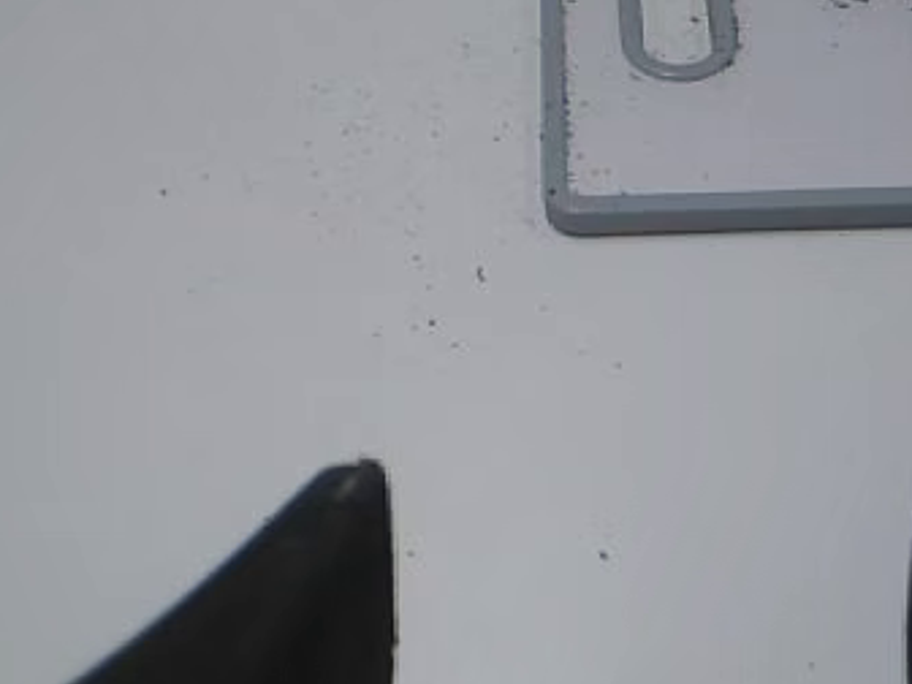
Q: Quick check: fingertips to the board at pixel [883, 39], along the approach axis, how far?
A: Roughly 354 mm ahead of the tips.
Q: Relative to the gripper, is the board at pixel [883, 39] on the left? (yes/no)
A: No.
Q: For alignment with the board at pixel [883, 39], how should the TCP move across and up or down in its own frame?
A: Move 84 mm to the right and 33 mm down.
